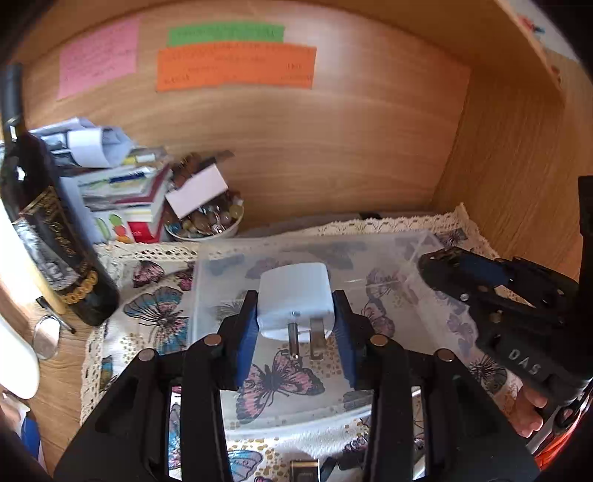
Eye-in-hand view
Question: Range to point <428, 168>? Report lengths in cm. Digits only.
Answer: 38.7

Question: Of point <446, 274> and point <341, 130>, which has the smaller depth?
Answer: point <446, 274>

Question: Tell me the distance from the viewpoint to point <378, 261>. Report lengths in cm. Digits only.
Answer: 29.9

Question: Compute the depth of point <391, 365> in camera coordinates. Report lengths in cm. Digits only.
Answer: 6.2

